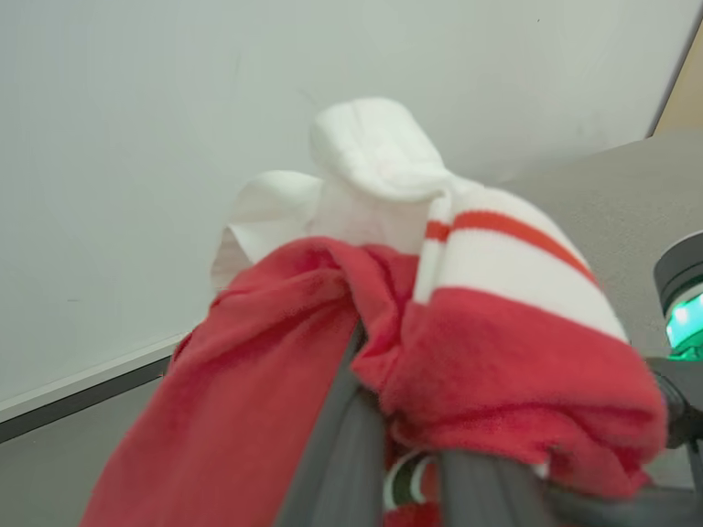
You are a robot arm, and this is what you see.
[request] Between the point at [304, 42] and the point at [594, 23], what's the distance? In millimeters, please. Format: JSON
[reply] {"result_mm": 802}
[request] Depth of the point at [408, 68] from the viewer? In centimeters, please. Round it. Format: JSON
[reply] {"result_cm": 76}
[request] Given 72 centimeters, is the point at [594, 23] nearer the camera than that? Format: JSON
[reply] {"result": false}
